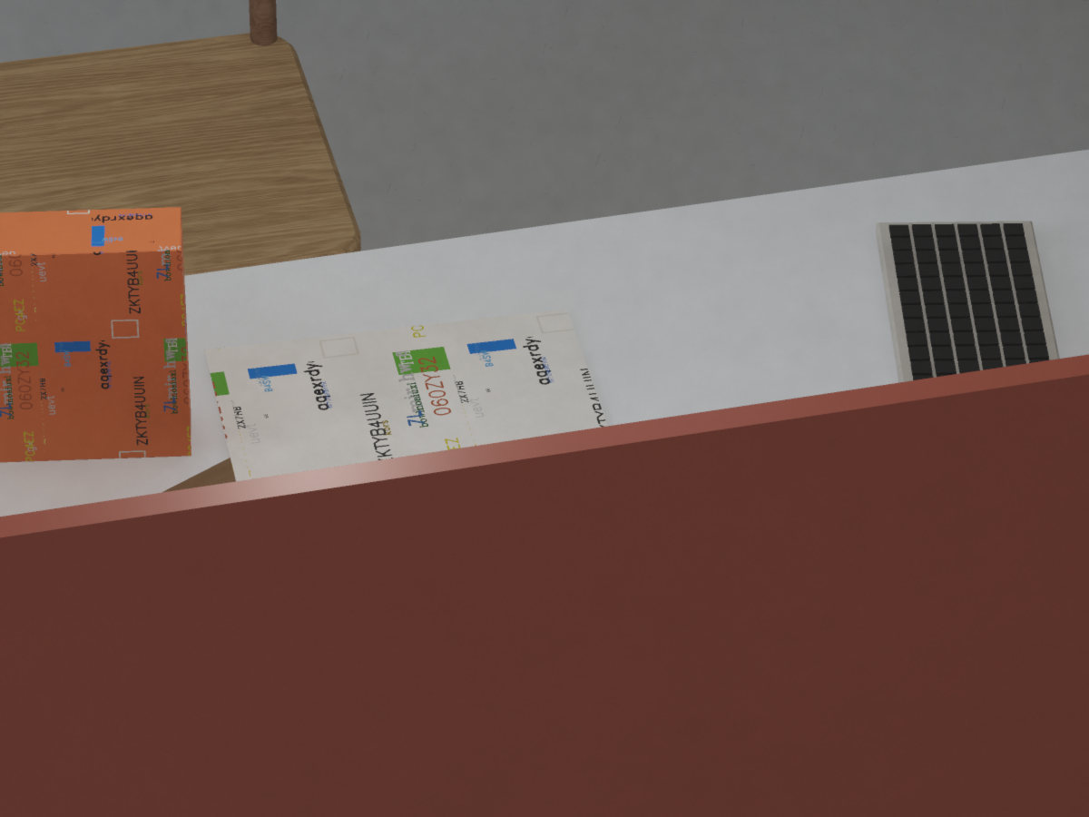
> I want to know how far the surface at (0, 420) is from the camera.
3.56 m, roughly.
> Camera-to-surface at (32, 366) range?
It's 3.54 m away.
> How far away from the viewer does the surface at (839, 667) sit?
2.99 m or so.
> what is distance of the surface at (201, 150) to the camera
That's 4.64 m.
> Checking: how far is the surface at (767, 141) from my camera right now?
5.48 m from the camera.
